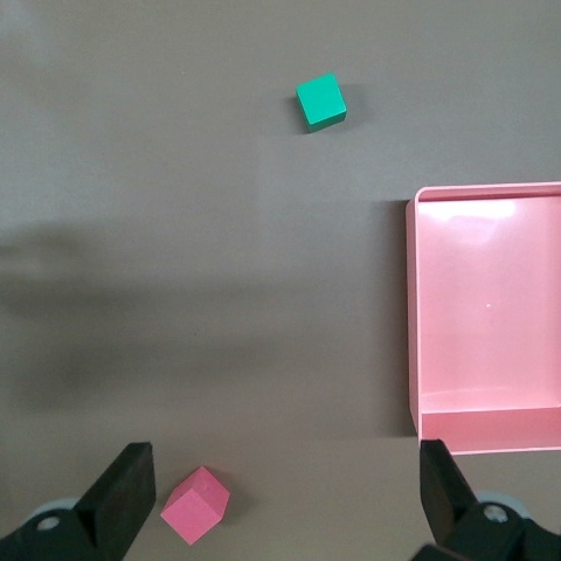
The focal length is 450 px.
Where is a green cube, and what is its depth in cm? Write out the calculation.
Position in the image: (320, 98)
Edges: (313, 80), (329, 124)
Apparent span = √((329 − 313)² + (124 − 80)²) = 47 px
Physical span ≈ 5.4 cm
Depth = focal length × physical span / apparent span = 450 × 5.4 / 47 = 51.7 cm
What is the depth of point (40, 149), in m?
0.602
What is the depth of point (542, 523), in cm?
66.7
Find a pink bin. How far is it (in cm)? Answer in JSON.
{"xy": [516, 265], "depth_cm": 61.5}
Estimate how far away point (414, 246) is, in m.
0.537
